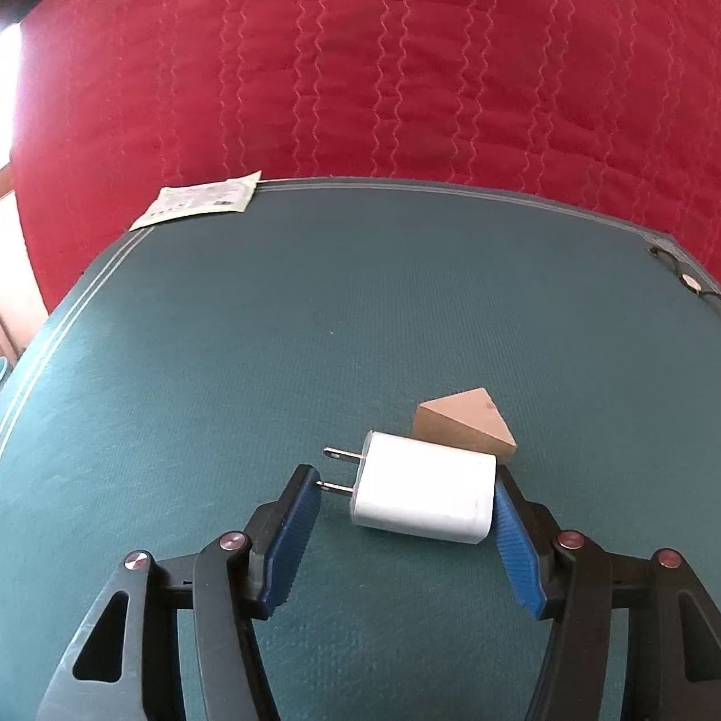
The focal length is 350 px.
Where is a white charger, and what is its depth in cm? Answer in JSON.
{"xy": [414, 487], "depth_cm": 10.2}
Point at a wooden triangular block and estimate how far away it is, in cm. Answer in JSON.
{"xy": [467, 420], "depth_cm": 12.3}
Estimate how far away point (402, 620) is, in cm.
9.9
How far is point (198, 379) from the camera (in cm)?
16.0
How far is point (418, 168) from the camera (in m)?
0.394
